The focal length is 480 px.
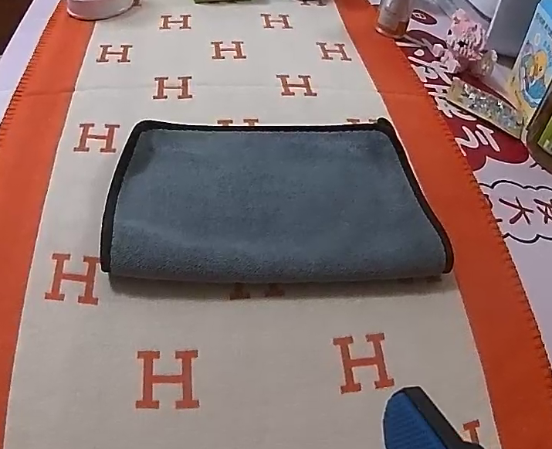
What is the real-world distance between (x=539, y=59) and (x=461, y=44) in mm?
120

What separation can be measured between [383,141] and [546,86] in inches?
10.90

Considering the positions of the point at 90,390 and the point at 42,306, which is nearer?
the point at 90,390

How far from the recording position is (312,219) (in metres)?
0.412

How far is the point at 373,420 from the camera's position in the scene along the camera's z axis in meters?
0.321

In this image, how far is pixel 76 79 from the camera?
52.7cm

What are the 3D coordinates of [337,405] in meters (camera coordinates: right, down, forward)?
(0.048, 0.128, 0.325)

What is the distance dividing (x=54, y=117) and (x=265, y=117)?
0.235 m

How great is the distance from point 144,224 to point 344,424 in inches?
8.64

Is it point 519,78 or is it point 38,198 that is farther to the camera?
point 519,78

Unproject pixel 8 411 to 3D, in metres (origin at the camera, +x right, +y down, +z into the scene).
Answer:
(-0.186, 0.133, 0.279)

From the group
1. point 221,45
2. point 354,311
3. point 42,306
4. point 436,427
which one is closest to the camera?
point 436,427

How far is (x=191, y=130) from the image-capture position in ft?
1.544

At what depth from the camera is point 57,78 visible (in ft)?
1.722

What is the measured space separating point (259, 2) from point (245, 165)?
15.54 inches

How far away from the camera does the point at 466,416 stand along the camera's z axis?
332 millimetres

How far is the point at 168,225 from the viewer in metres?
0.382

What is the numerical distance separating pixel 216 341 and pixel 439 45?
0.572 meters

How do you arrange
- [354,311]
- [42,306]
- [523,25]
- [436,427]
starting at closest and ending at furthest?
[436,427] < [42,306] < [354,311] < [523,25]

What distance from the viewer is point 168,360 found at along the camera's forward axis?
1.073ft

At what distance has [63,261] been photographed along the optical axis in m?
0.365

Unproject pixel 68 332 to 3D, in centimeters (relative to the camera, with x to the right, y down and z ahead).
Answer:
(-15.5, 8.1, 32.7)

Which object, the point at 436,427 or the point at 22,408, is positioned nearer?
the point at 436,427
